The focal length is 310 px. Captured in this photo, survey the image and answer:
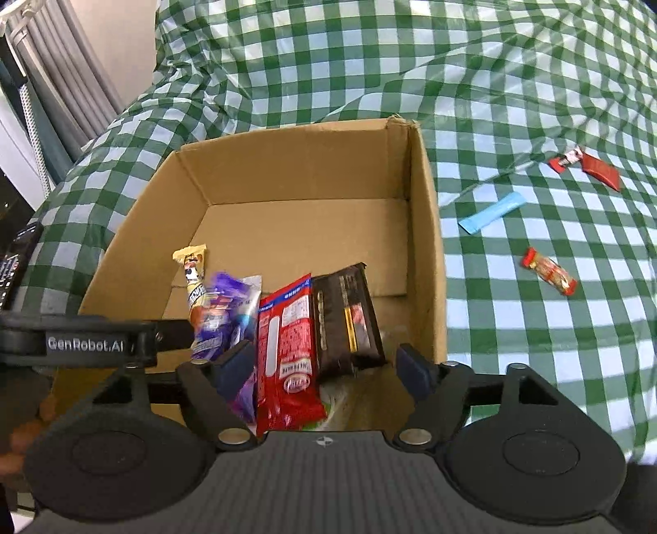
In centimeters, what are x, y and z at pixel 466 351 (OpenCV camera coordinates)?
(12.6, 6.9, 24.8)

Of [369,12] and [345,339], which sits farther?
[369,12]

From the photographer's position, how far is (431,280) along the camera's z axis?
0.557 ft

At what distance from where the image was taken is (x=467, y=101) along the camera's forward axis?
0.370 meters

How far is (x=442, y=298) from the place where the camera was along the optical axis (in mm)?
152

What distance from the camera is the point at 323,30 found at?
39.9 cm

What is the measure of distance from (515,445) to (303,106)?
21.41 inches

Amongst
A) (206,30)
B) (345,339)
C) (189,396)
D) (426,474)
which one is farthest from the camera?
(206,30)

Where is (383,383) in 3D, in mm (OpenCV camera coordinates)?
(44, 83, 219)

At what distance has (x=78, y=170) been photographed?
0.303 metres

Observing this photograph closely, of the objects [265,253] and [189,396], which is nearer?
[189,396]

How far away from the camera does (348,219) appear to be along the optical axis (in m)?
0.329

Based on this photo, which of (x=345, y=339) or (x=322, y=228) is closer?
(x=345, y=339)

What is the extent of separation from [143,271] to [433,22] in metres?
0.552

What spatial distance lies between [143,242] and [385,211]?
0.260 m

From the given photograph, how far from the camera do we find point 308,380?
20.1 centimetres

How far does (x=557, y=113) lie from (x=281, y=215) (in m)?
0.459

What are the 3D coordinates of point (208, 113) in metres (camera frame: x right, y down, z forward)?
(-0.201, -0.276, 0.448)

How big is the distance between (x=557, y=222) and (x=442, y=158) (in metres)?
0.182

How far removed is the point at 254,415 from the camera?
0.213 meters

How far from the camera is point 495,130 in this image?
1.207 feet

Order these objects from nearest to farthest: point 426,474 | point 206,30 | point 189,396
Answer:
point 426,474, point 189,396, point 206,30

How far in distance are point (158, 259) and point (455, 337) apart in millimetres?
312
